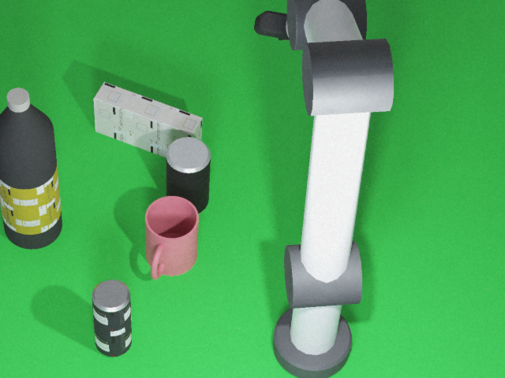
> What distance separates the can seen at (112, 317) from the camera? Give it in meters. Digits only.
2.16
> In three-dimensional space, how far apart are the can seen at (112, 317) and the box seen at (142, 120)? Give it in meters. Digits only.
0.38
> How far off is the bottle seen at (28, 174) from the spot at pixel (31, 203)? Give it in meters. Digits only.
0.07
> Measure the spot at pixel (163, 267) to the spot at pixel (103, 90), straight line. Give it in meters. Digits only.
0.31
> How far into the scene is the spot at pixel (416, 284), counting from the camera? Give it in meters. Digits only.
2.35
